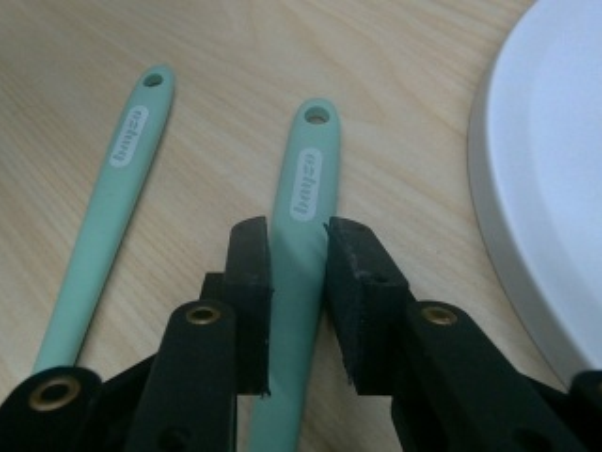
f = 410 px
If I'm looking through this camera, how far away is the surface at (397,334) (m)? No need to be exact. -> 0.07 m
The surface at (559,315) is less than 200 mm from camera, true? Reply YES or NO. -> YES
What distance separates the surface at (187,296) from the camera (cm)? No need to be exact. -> 11 cm
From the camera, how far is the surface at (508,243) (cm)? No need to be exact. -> 11 cm
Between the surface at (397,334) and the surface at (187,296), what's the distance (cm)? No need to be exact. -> 6 cm
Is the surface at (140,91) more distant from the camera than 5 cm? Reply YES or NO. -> YES
